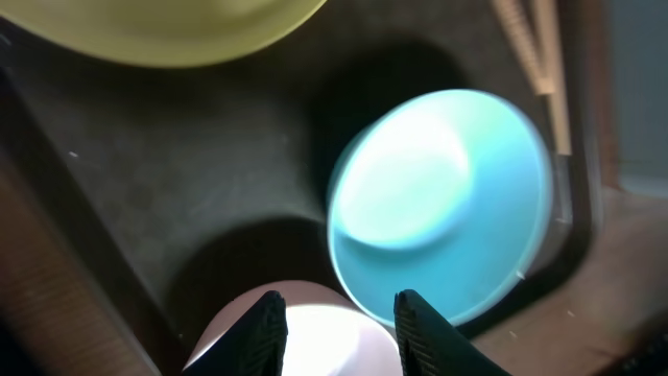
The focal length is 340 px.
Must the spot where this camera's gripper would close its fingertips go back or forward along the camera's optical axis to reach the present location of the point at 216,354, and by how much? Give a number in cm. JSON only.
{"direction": "back", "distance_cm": 3.5}

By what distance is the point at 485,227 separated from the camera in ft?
0.65

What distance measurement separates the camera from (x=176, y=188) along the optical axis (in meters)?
0.17

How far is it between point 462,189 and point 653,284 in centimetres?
24.8

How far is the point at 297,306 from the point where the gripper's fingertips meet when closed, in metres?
0.07

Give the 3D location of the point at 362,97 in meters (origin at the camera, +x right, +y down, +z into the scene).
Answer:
(0.014, -0.049, 0.183)

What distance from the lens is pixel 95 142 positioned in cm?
15.2

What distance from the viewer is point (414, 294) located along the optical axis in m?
0.09

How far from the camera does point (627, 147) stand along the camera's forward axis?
246 millimetres

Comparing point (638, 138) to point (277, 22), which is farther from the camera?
point (638, 138)

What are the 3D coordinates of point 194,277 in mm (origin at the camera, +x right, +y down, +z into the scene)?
(-76, 47, 180)

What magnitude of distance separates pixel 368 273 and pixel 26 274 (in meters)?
0.17

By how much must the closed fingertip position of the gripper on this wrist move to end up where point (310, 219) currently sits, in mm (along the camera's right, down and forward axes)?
(-14, -16, 96)

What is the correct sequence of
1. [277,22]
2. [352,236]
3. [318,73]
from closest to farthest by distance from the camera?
[277,22]
[318,73]
[352,236]

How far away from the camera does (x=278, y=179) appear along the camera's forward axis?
0.18 metres

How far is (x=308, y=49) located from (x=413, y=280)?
0.14 m

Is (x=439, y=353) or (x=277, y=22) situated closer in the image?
(x=439, y=353)

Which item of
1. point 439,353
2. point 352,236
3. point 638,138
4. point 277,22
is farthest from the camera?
point 638,138

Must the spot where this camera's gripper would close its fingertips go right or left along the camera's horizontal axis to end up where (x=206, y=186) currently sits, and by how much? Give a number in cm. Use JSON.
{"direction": "left", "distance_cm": 6.5}

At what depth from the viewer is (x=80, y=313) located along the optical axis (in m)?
0.17

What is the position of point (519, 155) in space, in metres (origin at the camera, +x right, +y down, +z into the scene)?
(0.097, -0.018, 0.179)

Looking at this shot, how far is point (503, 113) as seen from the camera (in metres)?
0.17

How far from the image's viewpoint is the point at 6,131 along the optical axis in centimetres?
14.2

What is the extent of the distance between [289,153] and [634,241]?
0.994ft

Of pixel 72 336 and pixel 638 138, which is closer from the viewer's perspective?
pixel 72 336

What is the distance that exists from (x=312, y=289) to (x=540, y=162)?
0.449ft

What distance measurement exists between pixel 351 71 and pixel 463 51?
0.229 ft
